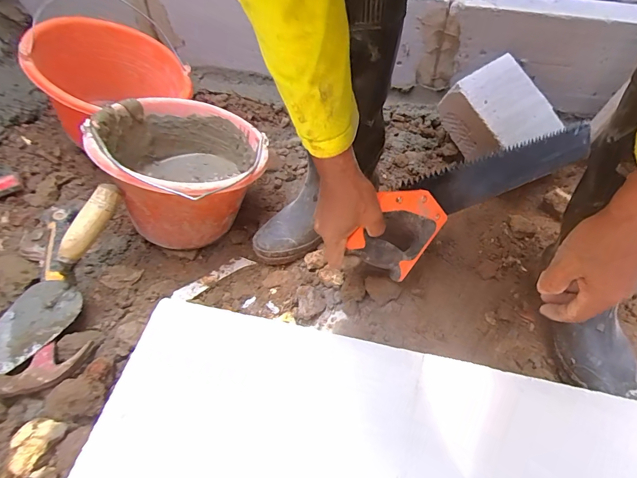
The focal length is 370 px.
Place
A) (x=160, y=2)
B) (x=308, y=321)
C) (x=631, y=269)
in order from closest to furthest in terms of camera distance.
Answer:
(x=631, y=269)
(x=308, y=321)
(x=160, y=2)

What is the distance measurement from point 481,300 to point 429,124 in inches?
16.36

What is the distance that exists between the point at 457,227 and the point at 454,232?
0.013m

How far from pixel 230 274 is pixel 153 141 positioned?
0.881 ft

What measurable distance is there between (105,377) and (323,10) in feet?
1.601

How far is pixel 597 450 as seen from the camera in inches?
11.94

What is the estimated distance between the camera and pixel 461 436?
0.325 meters

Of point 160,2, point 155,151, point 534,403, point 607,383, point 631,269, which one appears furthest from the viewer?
point 160,2

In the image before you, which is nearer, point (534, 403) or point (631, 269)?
point (631, 269)

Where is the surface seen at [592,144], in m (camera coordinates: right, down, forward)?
(0.546, -0.188, 0.685)

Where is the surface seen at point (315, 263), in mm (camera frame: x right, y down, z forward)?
(-3, 38, 580)

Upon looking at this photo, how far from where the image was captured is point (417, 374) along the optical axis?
35.4 cm

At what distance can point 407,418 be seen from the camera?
338 millimetres

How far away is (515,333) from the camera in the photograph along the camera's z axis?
503mm

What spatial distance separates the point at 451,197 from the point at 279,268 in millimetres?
294

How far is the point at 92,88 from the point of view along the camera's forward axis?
2.569 feet

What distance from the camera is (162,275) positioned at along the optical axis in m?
0.618

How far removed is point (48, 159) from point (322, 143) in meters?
0.665

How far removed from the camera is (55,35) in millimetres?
680

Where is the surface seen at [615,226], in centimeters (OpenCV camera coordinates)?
(25.1, -1.1, 29.0)

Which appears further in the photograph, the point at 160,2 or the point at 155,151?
the point at 160,2

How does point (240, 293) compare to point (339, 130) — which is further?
point (240, 293)

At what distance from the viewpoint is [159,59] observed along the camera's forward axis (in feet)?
2.575
